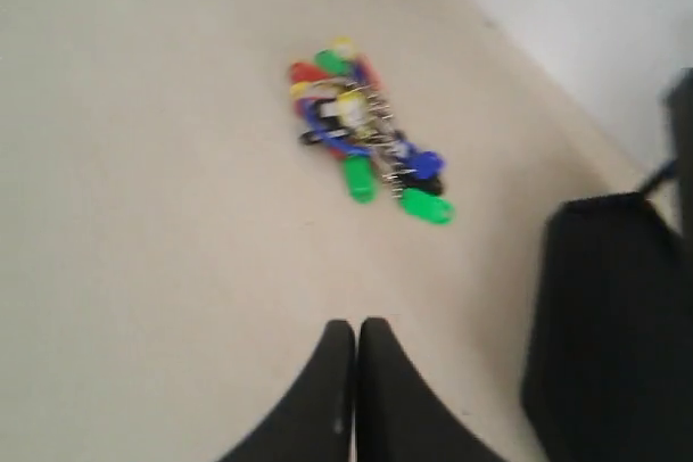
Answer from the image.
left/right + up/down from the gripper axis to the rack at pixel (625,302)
22.0 centimeters to the right, 16.2 centimeters down
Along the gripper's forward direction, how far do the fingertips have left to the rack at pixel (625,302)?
approx. 30.5 centimeters
